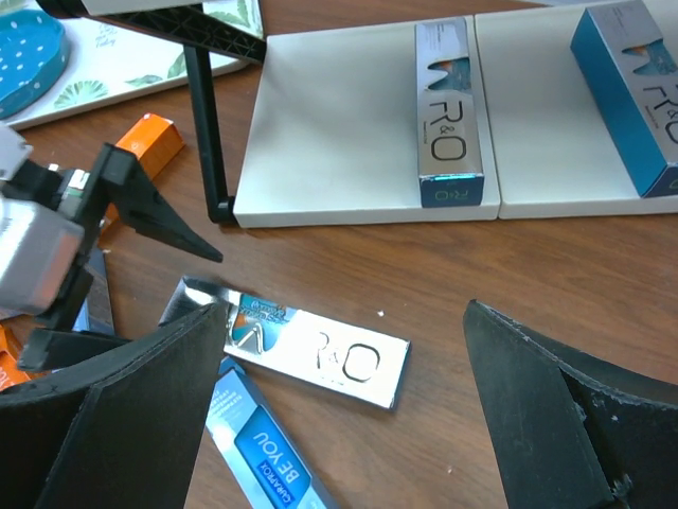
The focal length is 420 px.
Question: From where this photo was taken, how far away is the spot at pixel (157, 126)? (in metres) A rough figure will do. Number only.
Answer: 0.42

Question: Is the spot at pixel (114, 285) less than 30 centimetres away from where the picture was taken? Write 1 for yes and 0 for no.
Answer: 0

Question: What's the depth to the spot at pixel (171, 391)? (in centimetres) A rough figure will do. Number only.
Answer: 10

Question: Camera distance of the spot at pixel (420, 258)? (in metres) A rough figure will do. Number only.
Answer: 0.35

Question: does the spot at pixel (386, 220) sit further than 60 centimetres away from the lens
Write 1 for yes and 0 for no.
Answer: 0

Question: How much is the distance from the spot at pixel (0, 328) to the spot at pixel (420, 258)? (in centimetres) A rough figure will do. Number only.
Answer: 38

